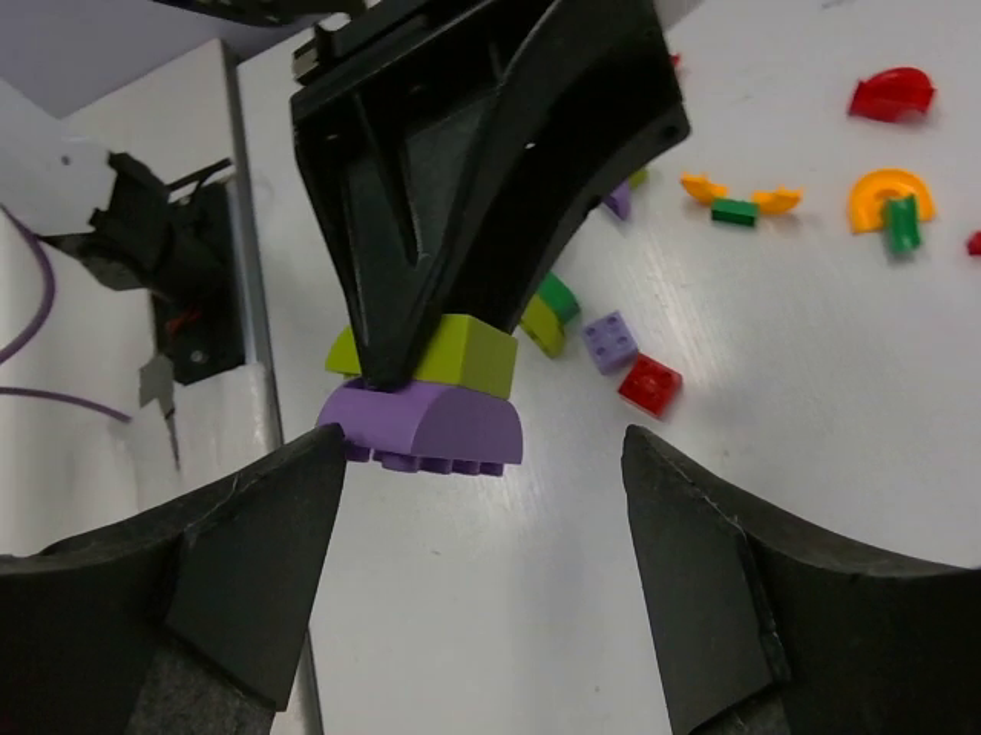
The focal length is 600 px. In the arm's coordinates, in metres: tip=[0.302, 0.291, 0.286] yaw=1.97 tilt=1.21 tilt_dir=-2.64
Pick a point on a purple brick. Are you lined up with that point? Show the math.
Purple brick: pixel (422, 431)
Spot straight below the gripper: (616, 517)
Error right in the image ≈ -0.014 m
Error up in the image ≈ 0.002 m
Image right, in the arm's axes = (cos(yaw), sin(yaw)) = (cos(1.97), sin(1.97)) = (-0.389, 0.921)
Image up, in the arm's axes = (-sin(yaw), cos(yaw)) = (-0.921, -0.389)
Move = error right · image right + error up · image up = -0.014 · (-0.389, 0.921) + 0.002 · (-0.921, -0.389) = (0.004, -0.014) m
Goal = tip + move = (0.302, 0.291) + (0.004, -0.014) = (0.306, 0.277) m
Distance to move = √(0.004² + (-0.014)²) = 0.015 m
Lined up (within 0.02 m)? 0.015 < 0.02, so yes
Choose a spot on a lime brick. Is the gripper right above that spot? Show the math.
Lime brick: pixel (462, 357)
Spot straight below the gripper: (616, 517)
Error right in the image ≈ -0.006 m
Error up in the image ≈ 0.023 m
Image right, in the arm's axes = (cos(yaw), sin(yaw)) = (cos(1.97), sin(1.97)) = (-0.389, 0.921)
Image up, in the arm's axes = (-sin(yaw), cos(yaw)) = (-0.921, -0.389)
Move = error right · image right + error up · image up = -0.006 · (-0.389, 0.921) + 0.023 · (-0.921, -0.389) = (-0.019, -0.014) m
Goal = tip + move = (0.302, 0.291) + (-0.019, -0.014) = (0.283, 0.277) m
Distance to move = √((-0.019)² + (-0.014)²) = 0.024 m
Lined up (within 0.02 m)? 0.024 ≥ 0.02, so no
